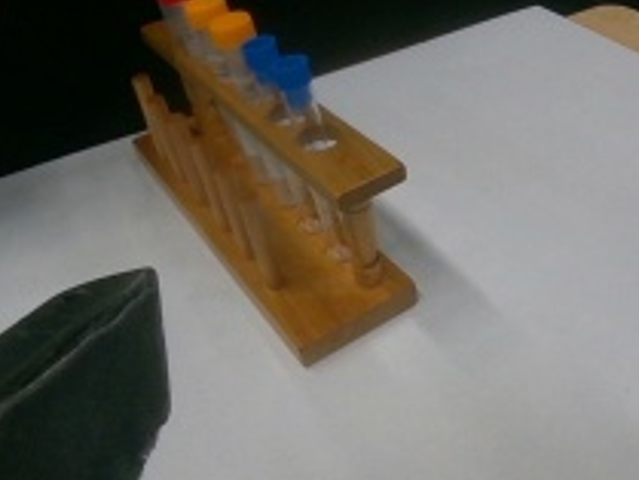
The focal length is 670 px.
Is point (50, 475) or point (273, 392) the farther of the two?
point (273, 392)

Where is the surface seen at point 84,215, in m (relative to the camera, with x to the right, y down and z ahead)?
(-0.146, -0.015, 0.447)

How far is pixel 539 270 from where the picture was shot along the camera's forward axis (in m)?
0.34

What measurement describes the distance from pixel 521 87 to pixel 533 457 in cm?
31.8

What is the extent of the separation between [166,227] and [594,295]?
0.837ft

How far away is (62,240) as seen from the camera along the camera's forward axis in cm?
43.0

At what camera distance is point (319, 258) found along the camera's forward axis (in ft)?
1.17

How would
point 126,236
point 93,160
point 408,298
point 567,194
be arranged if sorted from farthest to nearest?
point 93,160 → point 126,236 → point 567,194 → point 408,298

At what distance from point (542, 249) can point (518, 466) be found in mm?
135

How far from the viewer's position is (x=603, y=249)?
345 mm

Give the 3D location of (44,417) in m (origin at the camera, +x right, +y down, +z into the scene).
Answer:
(-0.026, 0.017, 0.068)

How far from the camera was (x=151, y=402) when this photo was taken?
0.286 feet

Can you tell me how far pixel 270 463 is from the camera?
28.3 cm

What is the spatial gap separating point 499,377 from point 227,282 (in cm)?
15.9

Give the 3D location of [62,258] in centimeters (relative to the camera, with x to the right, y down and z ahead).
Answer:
(-14.7, 1.1, 41.6)

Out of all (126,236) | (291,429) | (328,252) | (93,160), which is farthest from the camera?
(93,160)

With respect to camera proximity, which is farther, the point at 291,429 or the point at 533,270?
the point at 533,270

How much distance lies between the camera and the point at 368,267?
0.32 m

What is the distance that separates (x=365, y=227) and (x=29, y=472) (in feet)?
0.82

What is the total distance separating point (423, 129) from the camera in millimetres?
468

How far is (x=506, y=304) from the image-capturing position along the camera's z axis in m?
0.33

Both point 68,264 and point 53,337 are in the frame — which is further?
point 68,264

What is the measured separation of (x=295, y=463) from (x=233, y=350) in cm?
7.5
